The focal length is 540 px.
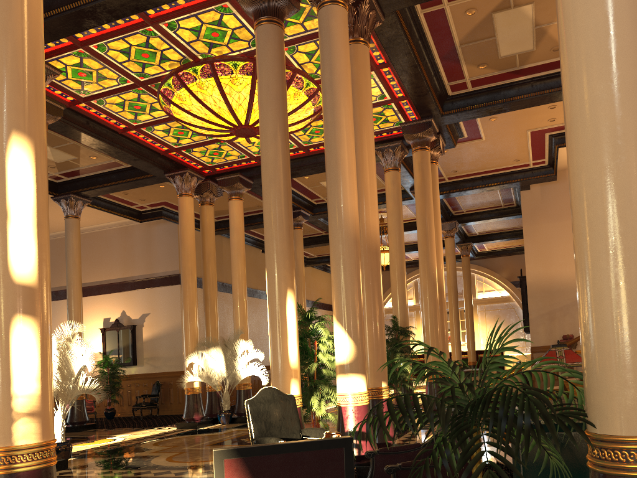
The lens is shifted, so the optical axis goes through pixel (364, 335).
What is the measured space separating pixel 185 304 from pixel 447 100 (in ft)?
23.2

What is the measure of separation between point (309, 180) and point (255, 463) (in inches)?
513

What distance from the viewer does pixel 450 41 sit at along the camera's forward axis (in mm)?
8541

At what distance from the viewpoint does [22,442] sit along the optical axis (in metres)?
3.00

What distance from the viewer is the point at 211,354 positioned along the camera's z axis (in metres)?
12.4

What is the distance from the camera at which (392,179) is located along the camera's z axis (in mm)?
11726

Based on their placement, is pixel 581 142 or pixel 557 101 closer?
pixel 581 142

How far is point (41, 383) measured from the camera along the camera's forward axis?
10.2ft

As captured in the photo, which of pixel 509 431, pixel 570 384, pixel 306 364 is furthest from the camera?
pixel 306 364

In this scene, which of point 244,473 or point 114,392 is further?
point 114,392

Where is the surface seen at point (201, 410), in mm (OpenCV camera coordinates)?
(-3615, 1708, 12312)

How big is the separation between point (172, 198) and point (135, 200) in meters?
1.00

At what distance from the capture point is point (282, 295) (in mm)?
6265

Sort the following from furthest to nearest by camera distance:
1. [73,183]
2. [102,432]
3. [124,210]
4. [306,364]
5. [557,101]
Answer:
[124,210] → [73,183] → [102,432] → [557,101] → [306,364]

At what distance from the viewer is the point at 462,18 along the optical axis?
7980mm

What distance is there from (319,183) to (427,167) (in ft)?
16.1

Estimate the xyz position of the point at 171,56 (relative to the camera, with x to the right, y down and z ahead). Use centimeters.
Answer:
(-301, -433, 842)

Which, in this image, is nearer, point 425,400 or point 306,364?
point 425,400

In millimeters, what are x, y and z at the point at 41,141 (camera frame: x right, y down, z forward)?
(-1918, -1154, 3223)

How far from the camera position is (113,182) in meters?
13.0

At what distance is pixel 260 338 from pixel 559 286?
11.4 meters

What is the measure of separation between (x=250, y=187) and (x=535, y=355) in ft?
30.0

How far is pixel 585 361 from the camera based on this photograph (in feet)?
6.96
